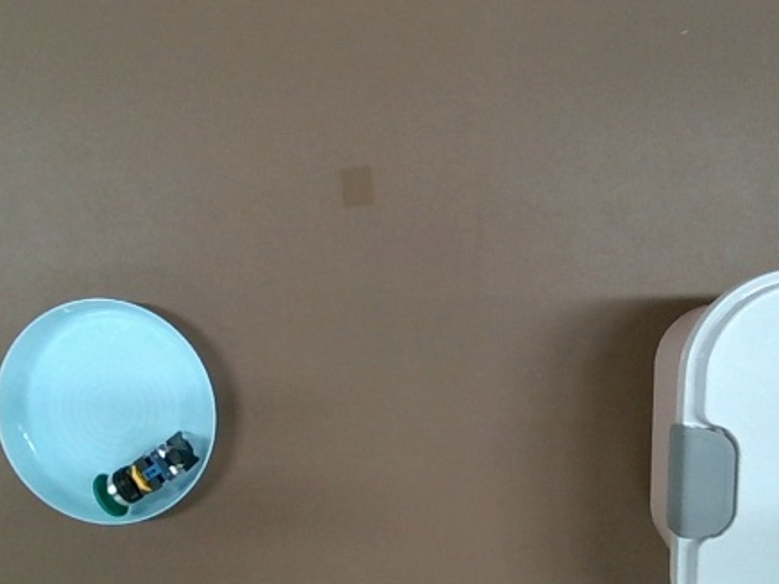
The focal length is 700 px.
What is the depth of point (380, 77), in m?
0.52
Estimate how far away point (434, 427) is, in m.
0.55
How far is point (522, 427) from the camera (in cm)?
54.7
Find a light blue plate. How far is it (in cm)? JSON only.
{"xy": [77, 386], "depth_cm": 57.1}
